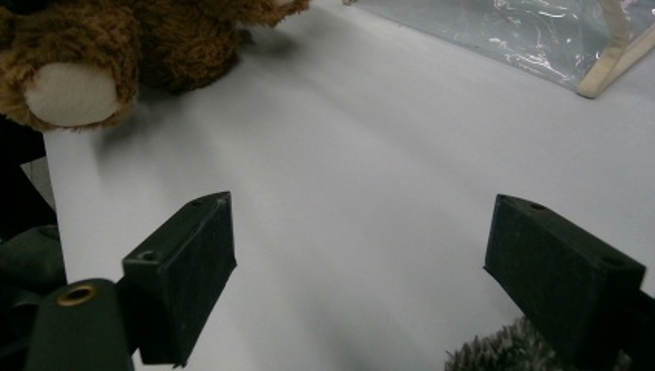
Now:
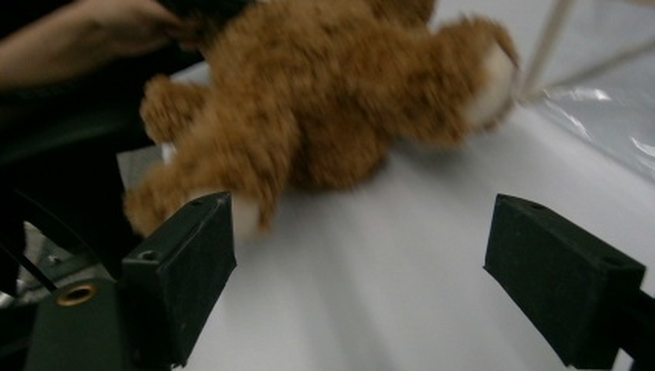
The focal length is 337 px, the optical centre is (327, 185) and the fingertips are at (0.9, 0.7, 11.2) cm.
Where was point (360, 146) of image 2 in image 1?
[204, 37]
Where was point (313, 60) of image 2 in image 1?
out of view
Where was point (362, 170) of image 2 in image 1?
[215, 63]
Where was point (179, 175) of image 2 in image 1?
[23, 47]
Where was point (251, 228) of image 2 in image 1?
[102, 116]
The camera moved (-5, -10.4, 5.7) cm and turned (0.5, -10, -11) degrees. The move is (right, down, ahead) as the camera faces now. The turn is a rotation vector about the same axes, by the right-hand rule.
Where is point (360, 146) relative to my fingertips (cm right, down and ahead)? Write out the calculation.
Same point in image 1: (204, 37)
Lens distortion: small
Without the rotation = (204, 37) rotated by (-0.5, 10, 11) degrees = (296, 32)
Shift in y = 32 - 146 = -114 px
Pixels from centre = 32 - 185 = -153 px
Depth = (focal length · move down - pixels from centre · move ahead) / shift = (337 · (-10.4) - (-153) · 5.7) / (-114) = (-3504.8 - (-872.1)) / (-114) = -2632.7 / (-114) = 23.1 cm
Right of the camera = (x - centre x) · depth / focal length = (360 - 327) · 23.1 / 337 = 2.3 cm
Down from the camera = (y - centre y) · depth / focal length = (146 - 185) · 23.1 / 337 = -2.7 cm
Offset = (right, down, depth) - fingertips = (2.3, -2.7, 23.1) - (0.9, 0.7, 11.2) = (1.4, -3.4, 11.9) cm
Would the fingertips close on that exact spot? no
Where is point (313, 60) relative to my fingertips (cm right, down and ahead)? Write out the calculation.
Same point in image 1: out of view, so can't triangulate
Estimated depth ≈ 20.8 cm
Right of the camera = (x - centre x) · depth / focal length = (313 - 327) · 20.8 / 337 = -0.9 cm
Down from the camera = (y - centre y) · depth / focal length = (60 - 185) · 20.8 / 337 = -7.7 cm
Offset = (right, down, depth) - fingertips = (-0.9, -7.7, 20.8) - (0.9, 0.7, 11.2) = (-1.8, -8.4, 9.6) cm
Would the fingertips close on that exact spot? no
